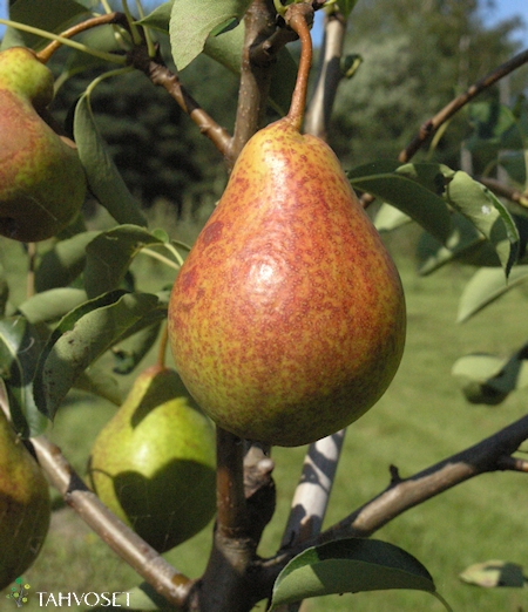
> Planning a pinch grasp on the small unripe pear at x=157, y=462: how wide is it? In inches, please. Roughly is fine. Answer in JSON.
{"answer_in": 2}
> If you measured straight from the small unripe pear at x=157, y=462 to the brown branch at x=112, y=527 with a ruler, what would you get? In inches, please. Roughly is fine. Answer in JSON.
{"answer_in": 2}
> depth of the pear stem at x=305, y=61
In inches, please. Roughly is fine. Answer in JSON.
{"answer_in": 11}
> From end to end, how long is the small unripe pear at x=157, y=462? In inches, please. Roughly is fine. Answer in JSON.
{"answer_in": 3}
